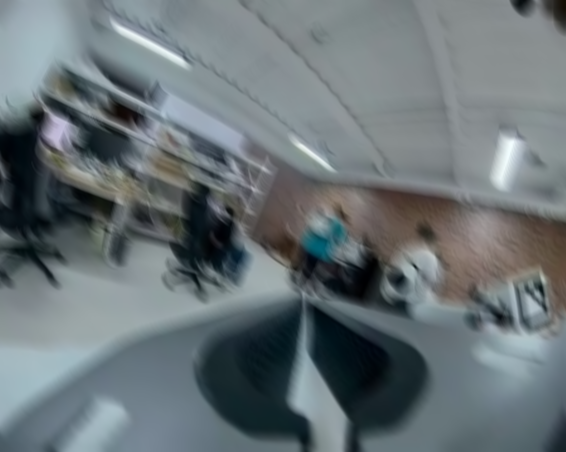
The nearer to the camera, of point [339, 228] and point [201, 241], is point [201, 241].
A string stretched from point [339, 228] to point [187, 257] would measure 6 ft.
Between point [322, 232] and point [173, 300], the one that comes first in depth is point [173, 300].
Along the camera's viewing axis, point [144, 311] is 4 ft out.
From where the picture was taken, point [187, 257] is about 5 ft away.
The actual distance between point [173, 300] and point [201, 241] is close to 2 ft.
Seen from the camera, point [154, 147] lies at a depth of 6 ft.
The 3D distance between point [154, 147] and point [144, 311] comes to 6 ft.
